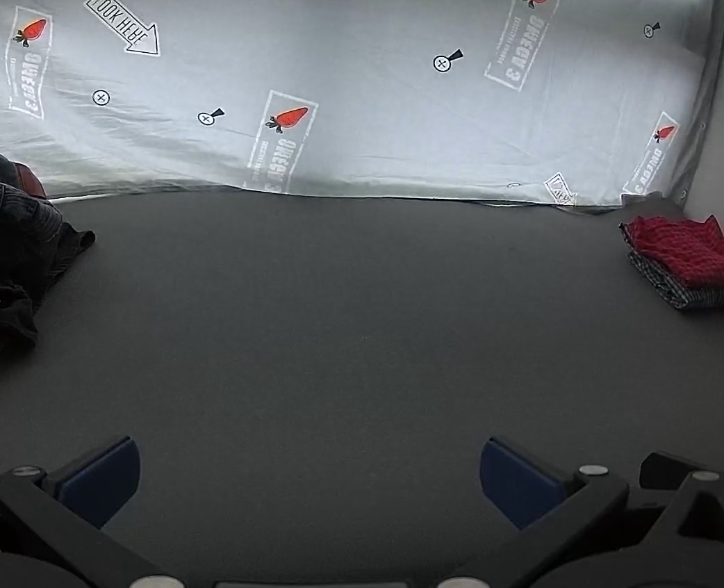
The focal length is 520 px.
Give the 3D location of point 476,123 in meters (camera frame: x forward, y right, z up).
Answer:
(0.890, 0.210, 0.306)

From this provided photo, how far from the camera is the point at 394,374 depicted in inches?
22.93

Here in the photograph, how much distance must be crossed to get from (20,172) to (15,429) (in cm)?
38.6

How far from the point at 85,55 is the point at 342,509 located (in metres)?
0.78

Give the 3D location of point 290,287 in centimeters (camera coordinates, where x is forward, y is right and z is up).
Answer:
(69.1, -9.6, 0.9)

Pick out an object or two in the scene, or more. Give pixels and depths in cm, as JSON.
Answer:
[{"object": "dark grey worktop", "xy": [311, 327], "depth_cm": 62.9}, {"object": "pale backlit sheet", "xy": [311, 21], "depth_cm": 74.3}]

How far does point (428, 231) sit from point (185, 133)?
0.45m

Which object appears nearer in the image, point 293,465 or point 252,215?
point 293,465

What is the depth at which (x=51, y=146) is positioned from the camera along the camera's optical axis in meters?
0.79

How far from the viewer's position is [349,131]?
0.87m

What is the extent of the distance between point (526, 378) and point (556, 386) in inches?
1.65

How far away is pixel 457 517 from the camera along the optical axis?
43.6cm

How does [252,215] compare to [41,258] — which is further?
[252,215]

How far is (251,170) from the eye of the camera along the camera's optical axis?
89.7cm

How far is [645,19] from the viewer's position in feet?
2.69

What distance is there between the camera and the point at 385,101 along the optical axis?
83.5 cm

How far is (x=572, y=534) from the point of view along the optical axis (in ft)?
0.24

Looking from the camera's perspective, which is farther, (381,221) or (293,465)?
(381,221)
